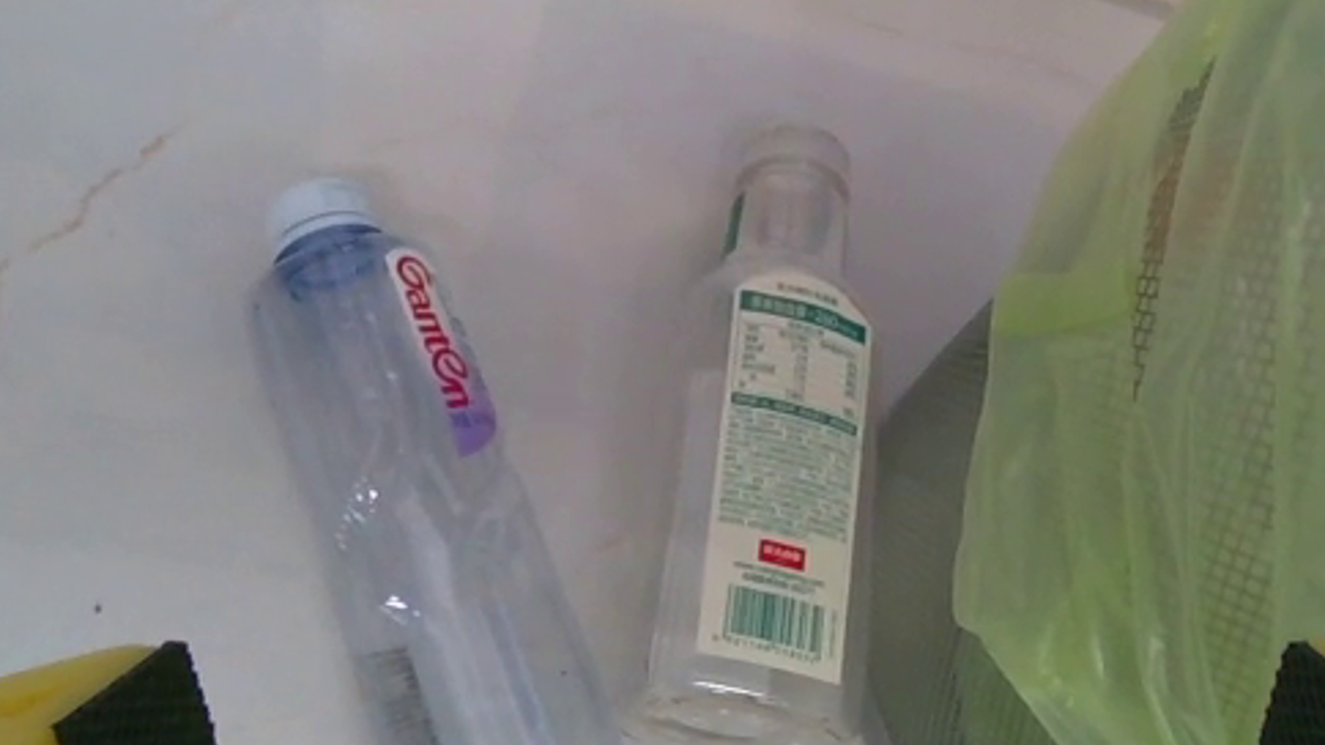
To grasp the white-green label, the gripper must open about 4cm.
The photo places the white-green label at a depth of 28cm.
